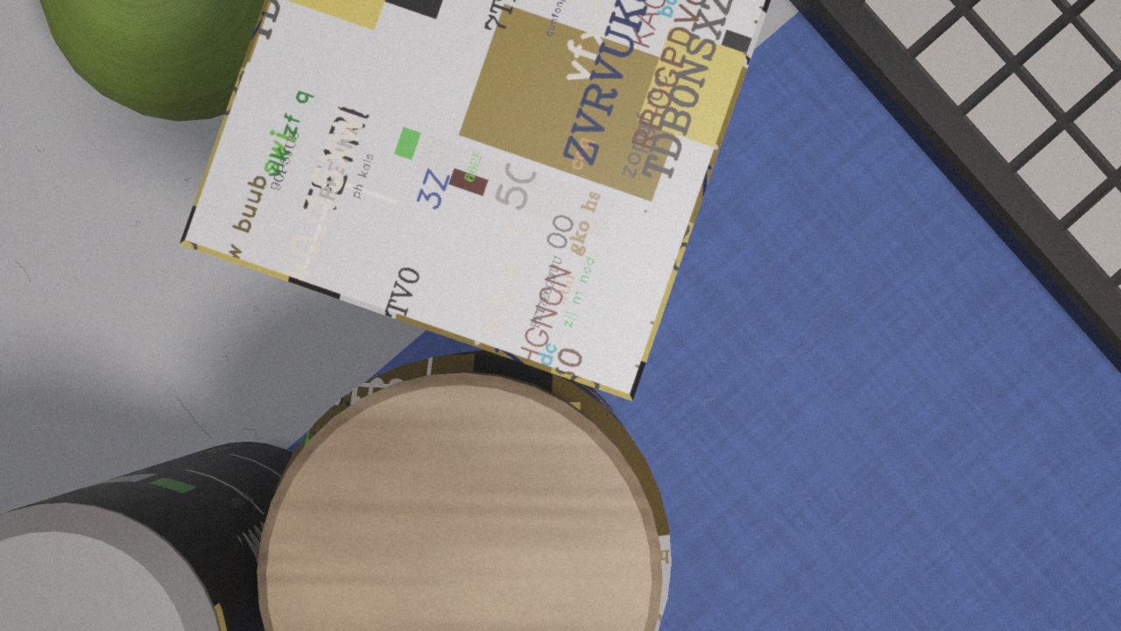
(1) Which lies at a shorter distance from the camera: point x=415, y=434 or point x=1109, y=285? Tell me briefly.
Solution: Point x=415, y=434 is closest.
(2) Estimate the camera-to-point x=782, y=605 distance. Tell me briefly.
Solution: 34.3 centimeters or so.
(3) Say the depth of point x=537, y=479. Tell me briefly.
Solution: The depth is 22.2 centimeters.
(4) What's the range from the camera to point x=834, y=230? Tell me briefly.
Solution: I'd estimate 34.4 centimeters.
